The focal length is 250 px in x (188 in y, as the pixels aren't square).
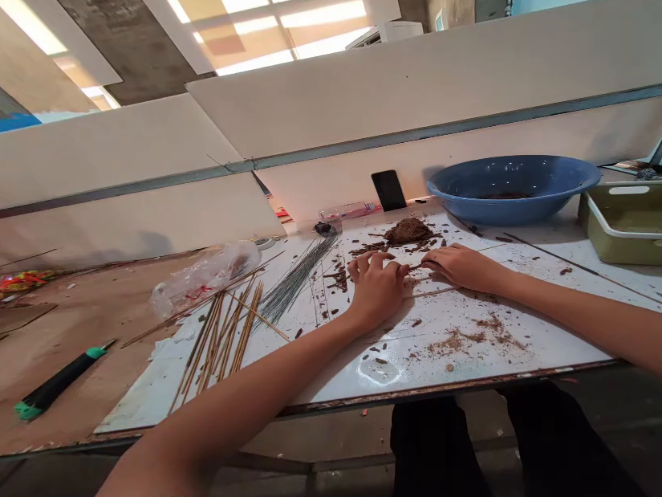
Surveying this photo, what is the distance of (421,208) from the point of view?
0.75 meters

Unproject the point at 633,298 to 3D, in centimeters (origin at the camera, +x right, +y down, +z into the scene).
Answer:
(44.4, 10.2, 27.2)

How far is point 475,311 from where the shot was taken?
354 millimetres

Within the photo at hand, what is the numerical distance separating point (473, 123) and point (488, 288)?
567mm

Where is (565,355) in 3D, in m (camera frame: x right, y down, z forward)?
(0.290, 0.181, 0.253)

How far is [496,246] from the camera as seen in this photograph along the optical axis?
467 millimetres

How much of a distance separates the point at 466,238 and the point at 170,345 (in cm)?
66.8

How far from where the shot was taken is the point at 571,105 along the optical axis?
474mm

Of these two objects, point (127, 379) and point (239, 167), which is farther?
point (239, 167)

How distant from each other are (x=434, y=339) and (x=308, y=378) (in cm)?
18.2

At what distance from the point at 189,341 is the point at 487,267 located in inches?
22.53

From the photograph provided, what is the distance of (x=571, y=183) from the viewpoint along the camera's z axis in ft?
1.59

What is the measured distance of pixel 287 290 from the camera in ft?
1.95

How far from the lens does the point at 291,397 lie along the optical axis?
0.34 metres

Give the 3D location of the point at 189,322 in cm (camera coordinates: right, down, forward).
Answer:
(-28.1, 20.5, 61.8)

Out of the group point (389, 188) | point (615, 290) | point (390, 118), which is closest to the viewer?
point (615, 290)

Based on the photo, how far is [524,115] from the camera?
1.673 ft

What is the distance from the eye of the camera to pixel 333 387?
347mm

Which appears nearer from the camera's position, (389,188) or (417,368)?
(417,368)

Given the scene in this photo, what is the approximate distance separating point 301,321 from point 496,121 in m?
0.77

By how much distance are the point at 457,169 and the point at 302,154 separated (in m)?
0.44

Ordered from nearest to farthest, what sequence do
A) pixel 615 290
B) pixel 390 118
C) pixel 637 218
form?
pixel 615 290 → pixel 637 218 → pixel 390 118

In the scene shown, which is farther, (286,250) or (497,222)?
(286,250)
